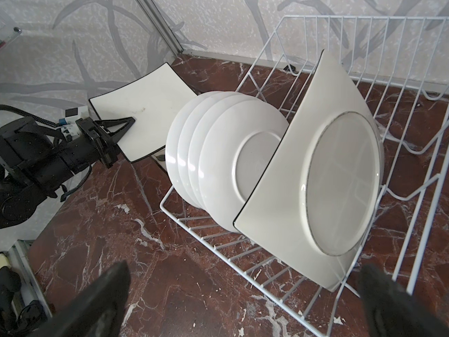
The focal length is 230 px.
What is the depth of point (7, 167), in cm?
36.4
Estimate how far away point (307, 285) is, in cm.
35.1
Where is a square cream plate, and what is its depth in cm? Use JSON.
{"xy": [307, 212], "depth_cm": 22.9}
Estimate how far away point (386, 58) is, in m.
0.461
